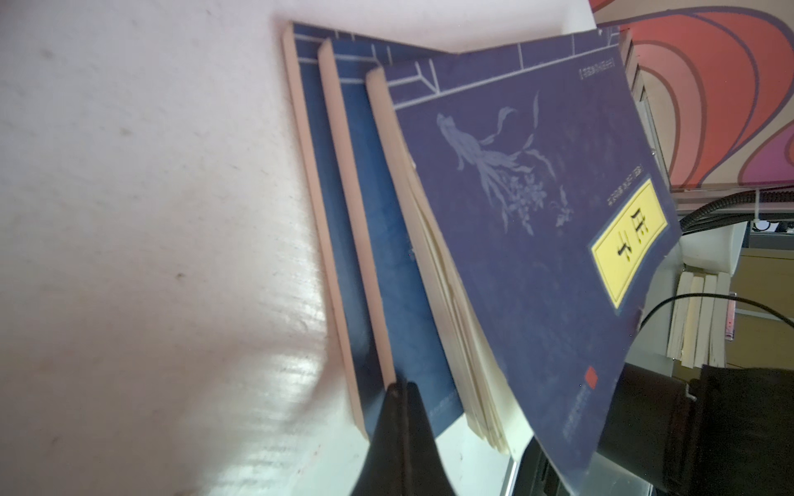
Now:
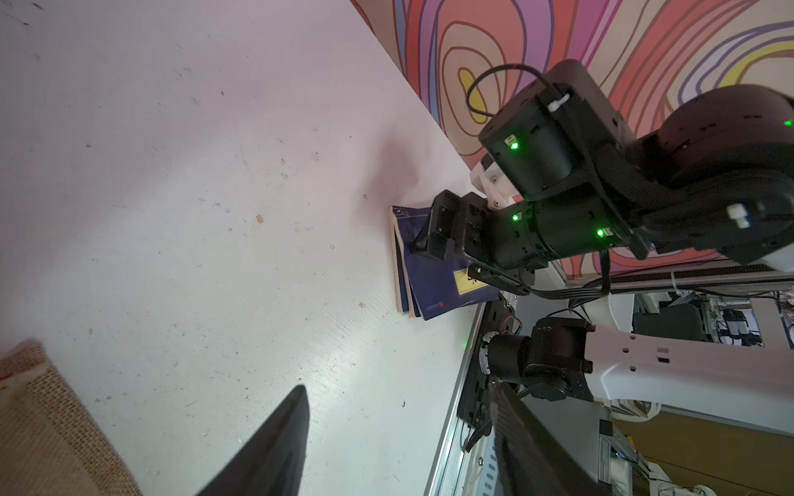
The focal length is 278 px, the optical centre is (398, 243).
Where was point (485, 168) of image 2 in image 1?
out of view
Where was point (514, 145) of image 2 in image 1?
moved
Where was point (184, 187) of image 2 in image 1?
out of view
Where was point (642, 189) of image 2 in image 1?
moved
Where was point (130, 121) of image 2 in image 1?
out of view
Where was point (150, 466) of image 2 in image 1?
out of view
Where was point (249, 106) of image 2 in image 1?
out of view
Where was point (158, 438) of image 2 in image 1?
out of view
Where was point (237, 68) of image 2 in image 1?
out of view
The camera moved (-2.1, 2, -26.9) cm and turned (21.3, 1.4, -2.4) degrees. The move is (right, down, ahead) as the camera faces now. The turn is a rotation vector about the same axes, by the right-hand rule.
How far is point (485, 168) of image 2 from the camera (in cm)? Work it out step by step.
In image 1: out of view, so can't triangulate
Depth by eye ≈ 33.1 cm
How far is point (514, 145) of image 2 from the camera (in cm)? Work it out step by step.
In image 1: it moved, so can't triangulate
Depth by eye ≈ 19.3 cm
